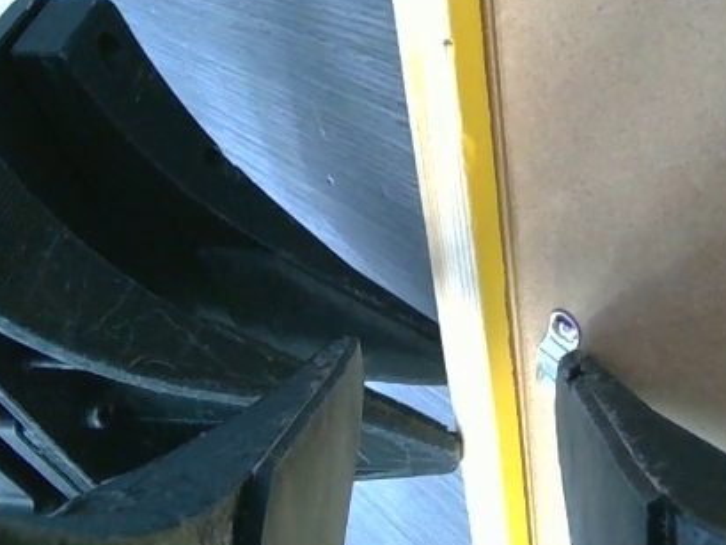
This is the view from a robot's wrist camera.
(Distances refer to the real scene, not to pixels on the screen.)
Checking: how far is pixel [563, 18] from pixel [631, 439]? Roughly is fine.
0.06 m.

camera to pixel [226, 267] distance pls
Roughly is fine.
0.18 m.

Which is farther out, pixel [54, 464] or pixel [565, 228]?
Pixel [54, 464].

